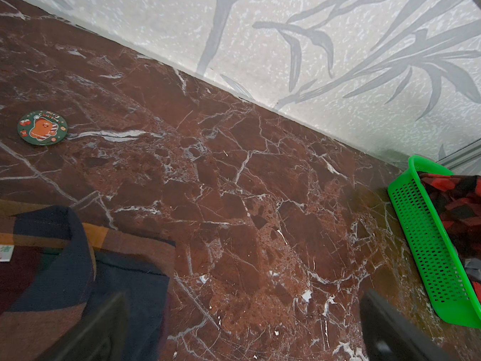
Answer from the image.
The z-distance from the camera to the small round badge is 29.8 cm.
In the photo, the small round badge is found to the left of the gripper.
